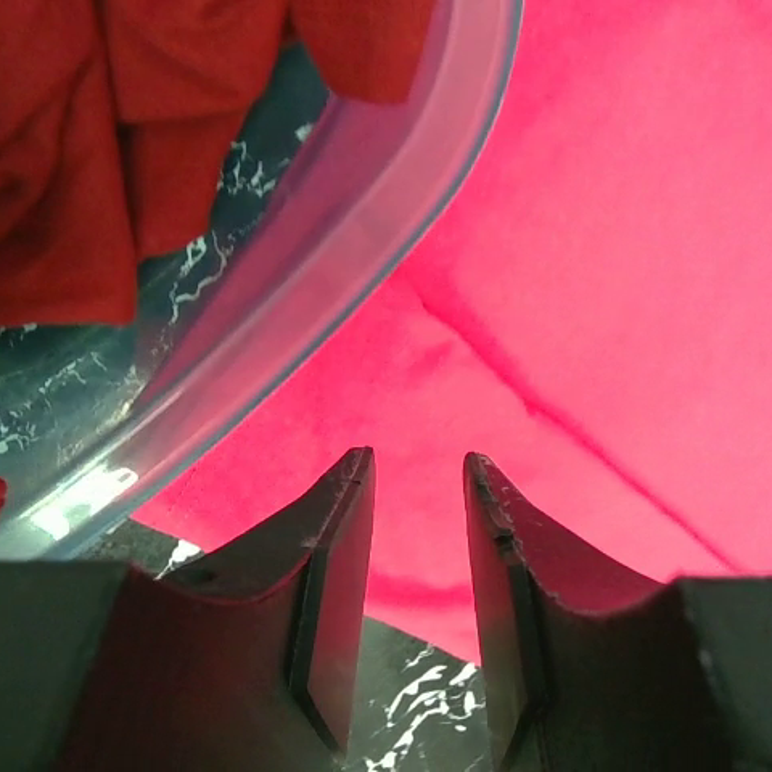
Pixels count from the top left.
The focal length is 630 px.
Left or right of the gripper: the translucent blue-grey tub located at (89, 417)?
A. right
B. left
B.

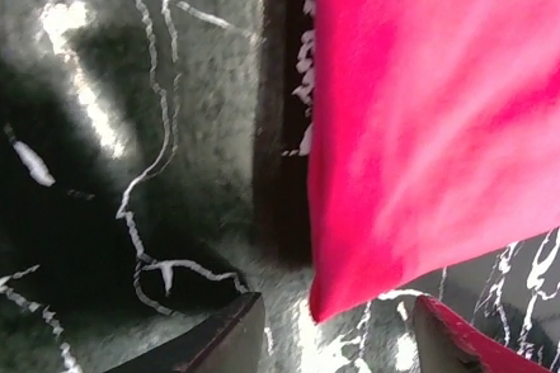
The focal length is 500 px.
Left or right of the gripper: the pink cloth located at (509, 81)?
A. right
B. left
A.

